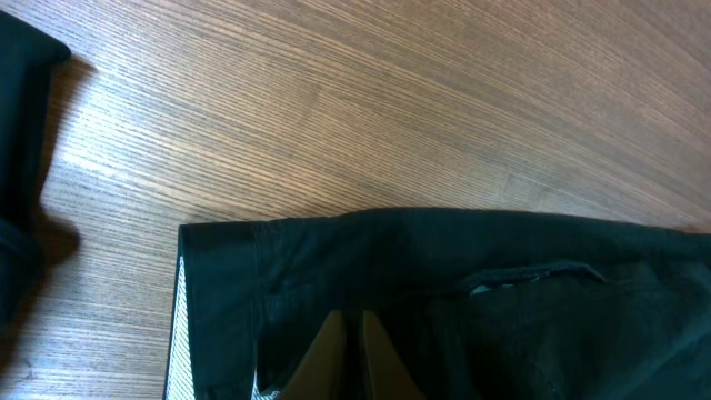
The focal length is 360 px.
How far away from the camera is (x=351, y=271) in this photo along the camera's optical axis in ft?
0.802

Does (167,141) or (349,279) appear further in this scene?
(349,279)

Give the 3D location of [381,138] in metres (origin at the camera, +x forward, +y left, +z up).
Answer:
(0.248, -0.018, 0.043)

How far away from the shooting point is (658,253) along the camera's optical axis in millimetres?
346

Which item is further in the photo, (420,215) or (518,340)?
(518,340)

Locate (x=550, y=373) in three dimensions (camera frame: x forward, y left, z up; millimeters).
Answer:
(287, -156, -139)

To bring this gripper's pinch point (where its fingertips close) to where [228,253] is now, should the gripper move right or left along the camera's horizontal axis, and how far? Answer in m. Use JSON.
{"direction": "left", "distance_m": 0.074}

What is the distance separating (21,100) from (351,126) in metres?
0.170

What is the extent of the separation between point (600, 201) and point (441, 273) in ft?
0.567

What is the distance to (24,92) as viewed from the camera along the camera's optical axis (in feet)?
0.549

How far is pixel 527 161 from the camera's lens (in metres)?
0.292

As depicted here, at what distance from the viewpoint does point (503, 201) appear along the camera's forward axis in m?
0.285

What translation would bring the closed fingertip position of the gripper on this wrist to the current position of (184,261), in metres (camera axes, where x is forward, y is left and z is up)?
(0.109, 0.096, -0.001)

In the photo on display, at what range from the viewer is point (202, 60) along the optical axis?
208 millimetres

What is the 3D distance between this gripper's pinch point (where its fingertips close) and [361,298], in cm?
15.7

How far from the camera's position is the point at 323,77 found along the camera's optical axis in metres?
0.233

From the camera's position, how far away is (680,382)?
1.149 feet

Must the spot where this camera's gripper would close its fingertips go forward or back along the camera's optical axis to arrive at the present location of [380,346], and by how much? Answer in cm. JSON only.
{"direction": "back", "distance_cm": 2.2}

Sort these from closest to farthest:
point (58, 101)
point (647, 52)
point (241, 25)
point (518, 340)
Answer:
point (58, 101)
point (241, 25)
point (518, 340)
point (647, 52)

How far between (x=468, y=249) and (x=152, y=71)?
9.43 inches

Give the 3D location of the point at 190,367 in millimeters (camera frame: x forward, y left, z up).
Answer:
(208, 96, -97)

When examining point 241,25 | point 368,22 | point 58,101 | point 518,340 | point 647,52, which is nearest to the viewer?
point 58,101

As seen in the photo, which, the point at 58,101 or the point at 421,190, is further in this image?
the point at 421,190

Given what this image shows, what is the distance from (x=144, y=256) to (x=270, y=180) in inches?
3.23

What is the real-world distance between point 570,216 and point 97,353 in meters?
0.354

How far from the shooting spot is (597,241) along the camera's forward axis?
32.0 cm

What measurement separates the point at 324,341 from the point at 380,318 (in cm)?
18.9
